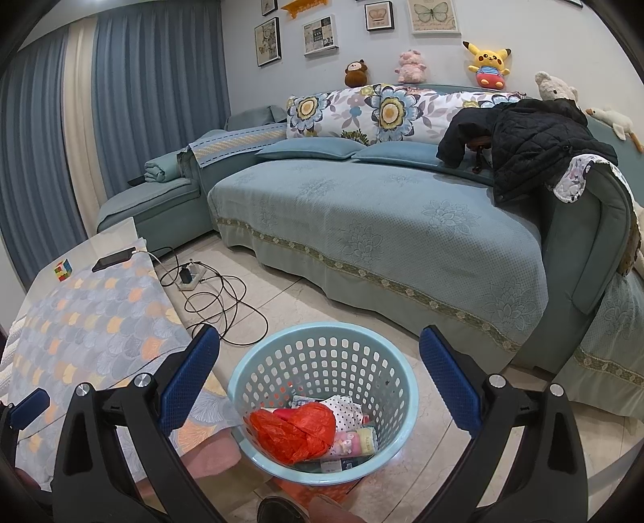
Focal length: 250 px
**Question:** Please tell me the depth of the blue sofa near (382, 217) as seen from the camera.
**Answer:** The depth is 62.0 centimeters.

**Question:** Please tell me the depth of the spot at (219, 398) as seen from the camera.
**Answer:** The depth is 23.9 centimeters.

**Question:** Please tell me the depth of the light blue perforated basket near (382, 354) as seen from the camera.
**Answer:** The depth is 36.7 centimeters.

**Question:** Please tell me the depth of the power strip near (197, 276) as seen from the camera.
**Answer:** The depth is 111.1 centimeters.

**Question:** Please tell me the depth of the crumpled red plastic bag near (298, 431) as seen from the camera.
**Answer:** The depth is 29.7 centimeters.

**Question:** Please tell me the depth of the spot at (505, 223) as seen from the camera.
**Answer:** The depth is 46.7 centimeters.

